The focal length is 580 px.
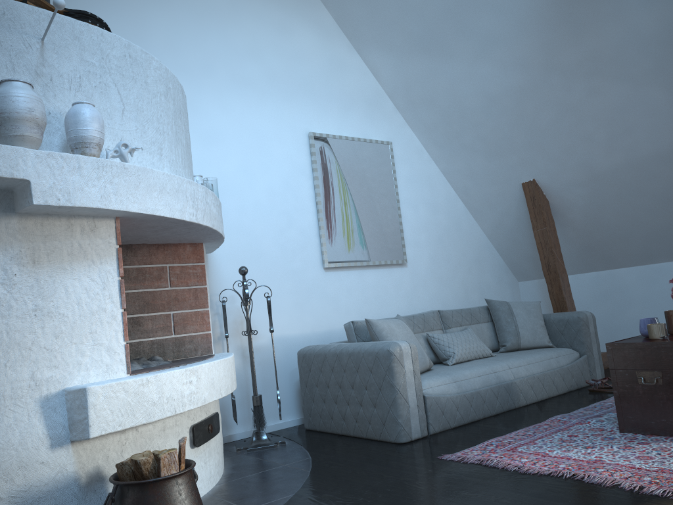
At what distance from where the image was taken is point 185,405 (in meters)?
2.69

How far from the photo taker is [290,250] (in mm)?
4786

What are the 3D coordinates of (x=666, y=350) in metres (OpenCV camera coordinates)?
(1.70, 0.50, 3.01)

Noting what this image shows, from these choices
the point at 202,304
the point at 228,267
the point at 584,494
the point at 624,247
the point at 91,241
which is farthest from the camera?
the point at 624,247

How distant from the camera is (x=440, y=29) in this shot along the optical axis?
4.95 metres

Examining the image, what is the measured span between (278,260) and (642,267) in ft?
11.3

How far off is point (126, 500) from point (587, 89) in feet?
14.1

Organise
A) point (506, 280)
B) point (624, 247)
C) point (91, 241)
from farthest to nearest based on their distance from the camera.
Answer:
point (506, 280) > point (624, 247) > point (91, 241)

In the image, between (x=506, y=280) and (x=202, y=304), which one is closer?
(x=202, y=304)

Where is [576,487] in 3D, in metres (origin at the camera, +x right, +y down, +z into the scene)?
(1.00, 0.97, 2.41)

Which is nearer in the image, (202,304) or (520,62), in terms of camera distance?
(202,304)

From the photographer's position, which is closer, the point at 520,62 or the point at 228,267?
the point at 228,267

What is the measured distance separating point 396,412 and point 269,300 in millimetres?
1195

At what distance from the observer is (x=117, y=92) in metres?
2.82

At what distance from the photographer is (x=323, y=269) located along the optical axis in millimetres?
4953

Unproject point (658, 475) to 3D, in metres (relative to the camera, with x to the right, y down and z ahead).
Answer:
(1.35, 0.93, 2.44)

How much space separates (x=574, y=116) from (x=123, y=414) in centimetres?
414

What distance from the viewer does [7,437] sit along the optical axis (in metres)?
2.15

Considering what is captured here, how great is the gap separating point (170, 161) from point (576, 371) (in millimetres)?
3558

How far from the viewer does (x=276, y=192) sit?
4.79m

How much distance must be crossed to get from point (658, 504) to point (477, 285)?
4.05 metres

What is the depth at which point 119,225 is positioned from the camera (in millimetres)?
2844

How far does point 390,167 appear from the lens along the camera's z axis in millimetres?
5581
